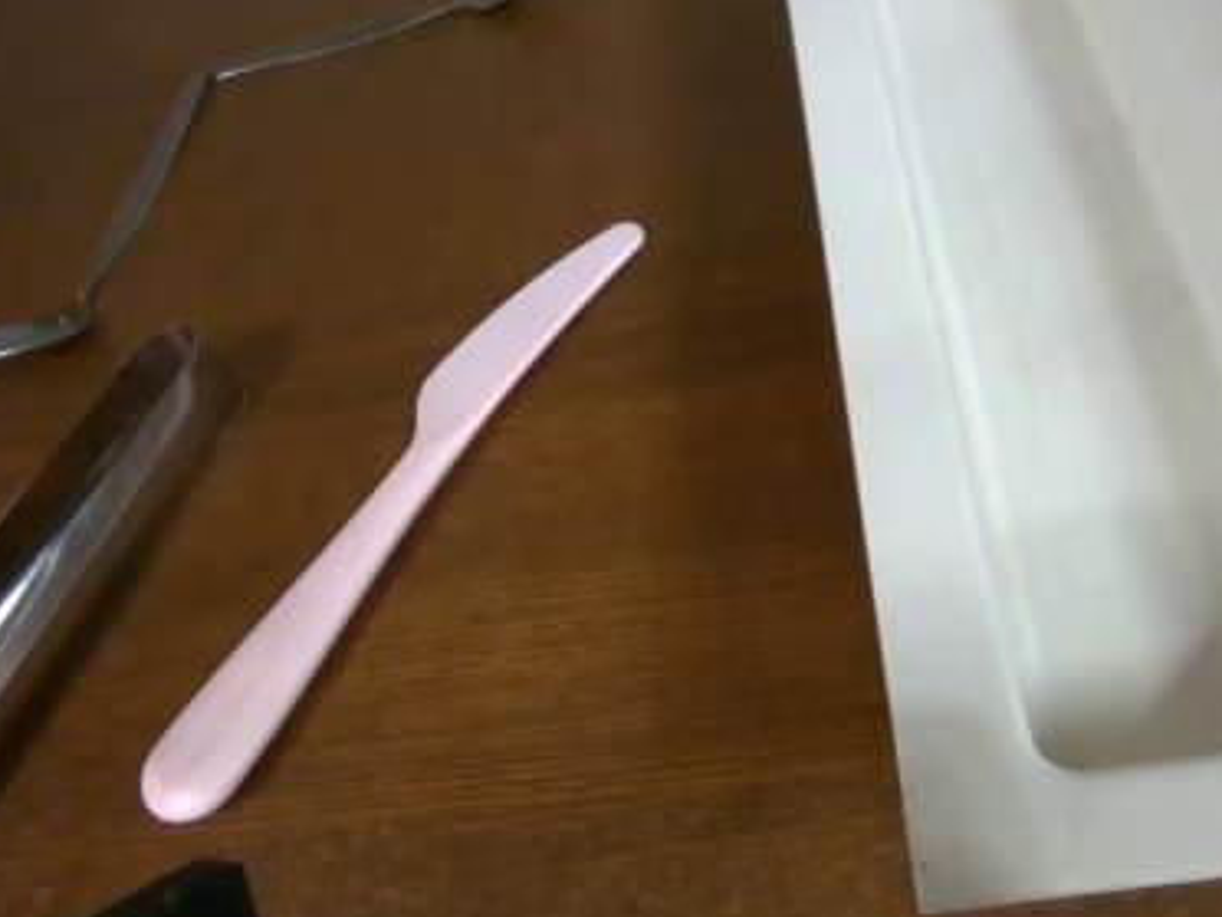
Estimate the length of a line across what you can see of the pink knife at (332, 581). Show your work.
Actual size ~ 16.5 cm
Opposite edges: (158, 816), (584, 244)
Size in pixels = sqrt((584 - 158)**2 + (816 - 244)**2) = 713 px
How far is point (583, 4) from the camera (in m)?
0.342
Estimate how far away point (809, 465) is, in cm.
23.4
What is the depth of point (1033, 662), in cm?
20.1
